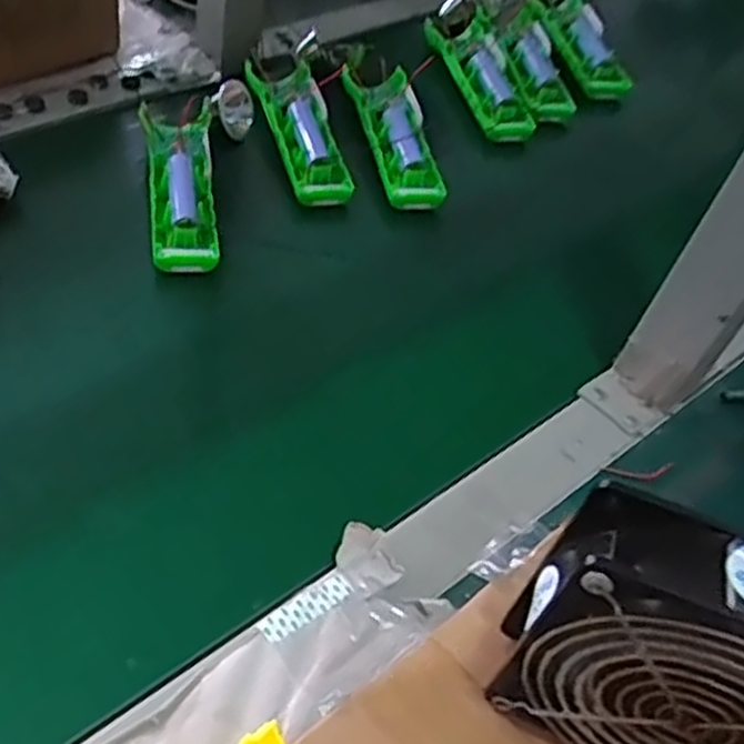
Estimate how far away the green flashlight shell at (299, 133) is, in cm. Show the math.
Endpoints: (250, 59), (312, 207)
True size ≈ 12.8 cm
Size in pixels = √((312 - 250)² + (207 - 59)²) = 160 px
Focal length ≈ 850 px
Depth = focal length · true size / size in pixels = 850 · 12.8 / 160 = 68.0 cm
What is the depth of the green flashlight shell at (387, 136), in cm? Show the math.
Endpoints: (347, 62), (404, 210)
True size ≈ 13.0 cm
Size in pixels = √((404 - 347)² + (210 - 62)²) = 159 px
Depth = focal length · true size / size in pixels = 850 · 13.0 / 159 = 69.5 cm
